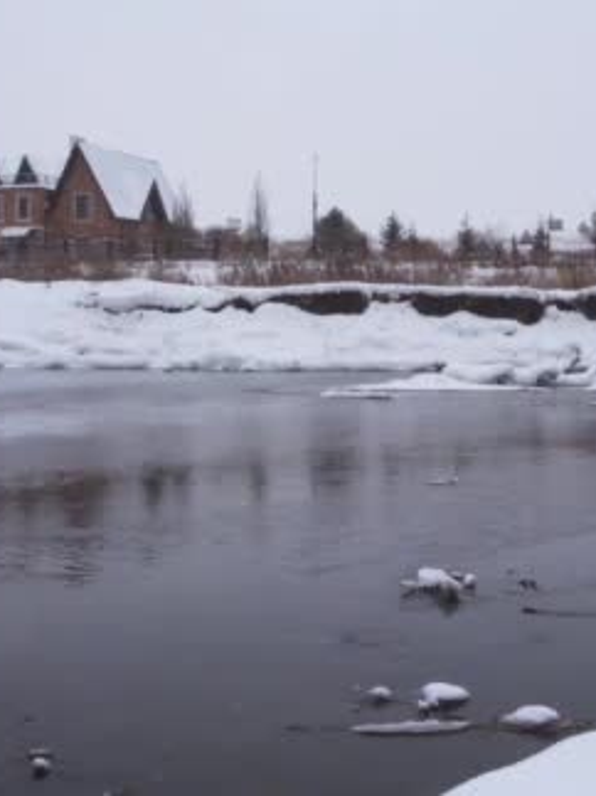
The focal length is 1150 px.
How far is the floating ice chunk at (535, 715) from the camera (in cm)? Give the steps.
Endpoints: (499, 718), (562, 718)
Real size ≈ 28.4 cm
Size in the image = 562 − 499 = 63 px
Distance from the camera = focal length × real size / size in the image = 1150 × 28.4 / 63 = 518.4 cm
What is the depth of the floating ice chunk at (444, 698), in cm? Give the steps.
Endpoints: (417, 700), (471, 695)
Real size ≈ 25.4 cm
Size in the image = √((471 − 417)² + (700 − 695)²) = 54 px
Distance from the camera = focal length × real size / size in the image = 1150 × 25.4 / 54 = 540.9 cm
